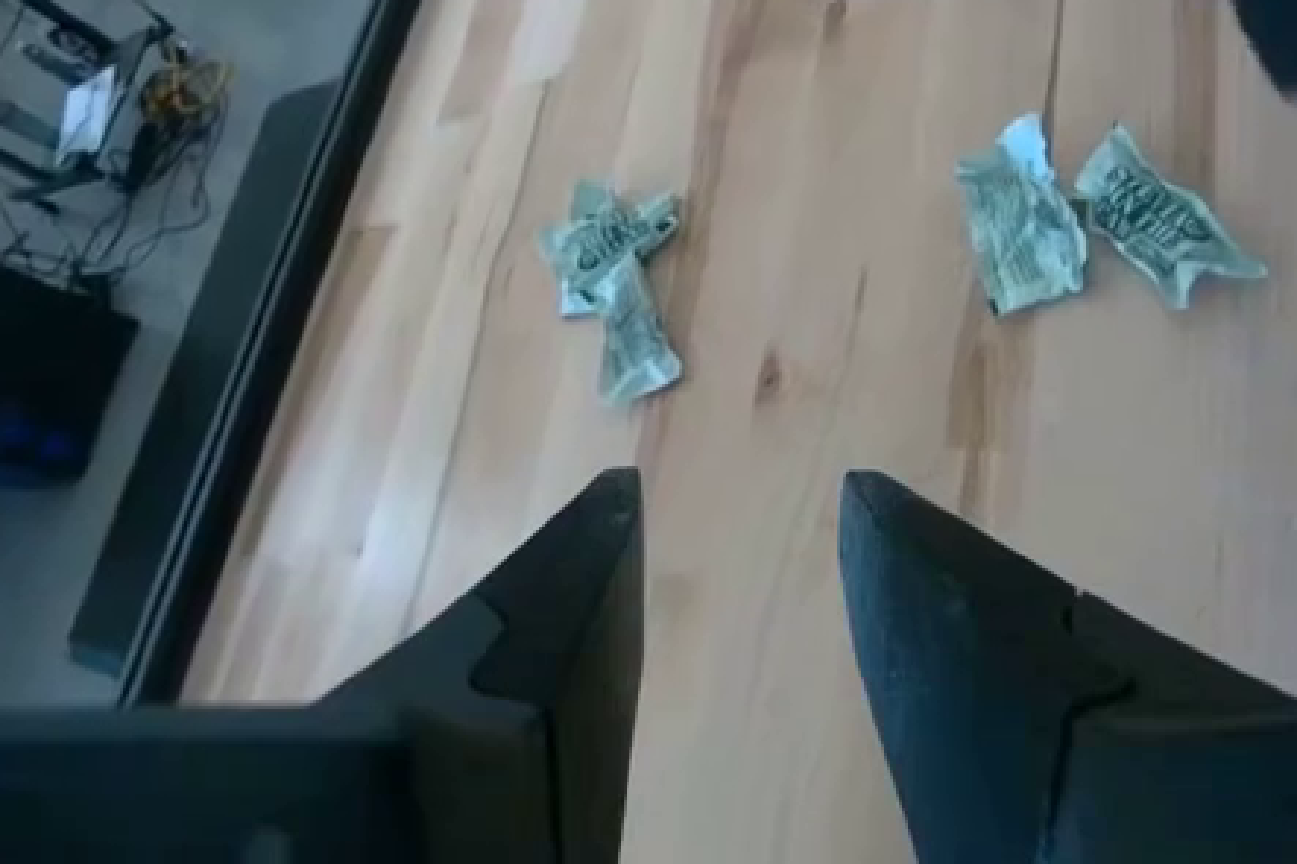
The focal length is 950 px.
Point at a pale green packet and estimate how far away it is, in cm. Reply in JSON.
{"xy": [613, 232], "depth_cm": 36.1}
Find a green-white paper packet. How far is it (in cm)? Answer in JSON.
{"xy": [1149, 215], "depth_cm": 25.3}
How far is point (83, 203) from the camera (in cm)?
296.1
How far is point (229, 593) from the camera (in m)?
0.43
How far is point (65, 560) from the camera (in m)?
2.21
